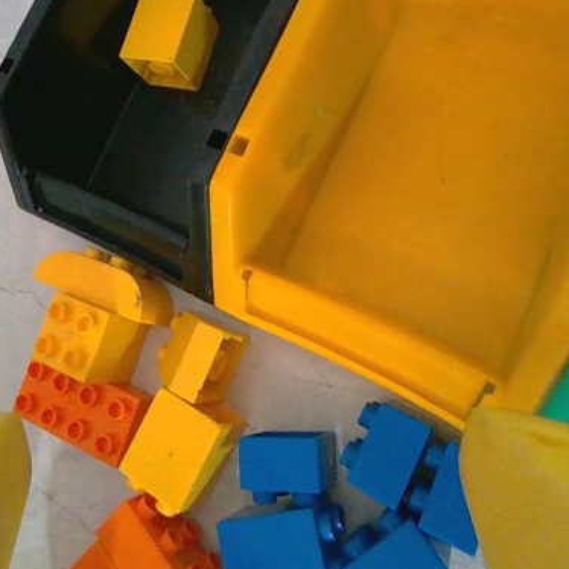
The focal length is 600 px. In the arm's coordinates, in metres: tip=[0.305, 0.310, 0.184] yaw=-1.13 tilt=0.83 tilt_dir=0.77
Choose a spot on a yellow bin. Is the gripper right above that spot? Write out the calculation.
Yellow bin: at (469, 154)
Going straight down, the gripper lands at: (368, 425)
Offset right in the image ≈ 0.047 m
Offset up in the image ≈ 0.108 m
Image right, in the arm's axes = (cos(yaw), sin(yaw)) = (cos(-1.13), sin(-1.13)) = (0.427, -0.904)
Image up, in the arm's axes = (-sin(yaw), cos(yaw)) = (0.904, 0.427)
Move = offset right · image right + offset up · image up = 0.047 · (0.427, -0.904) + 0.108 · (0.904, 0.427) = (0.118, 0.004) m
Target = tip + move = (0.305, 0.310) + (0.118, 0.004) = (0.423, 0.314) m
Distance to move = √(0.118² + 0.004²) = 0.118 m
Lined up (within 0.02 m)? 0.118 ≥ 0.02, so no
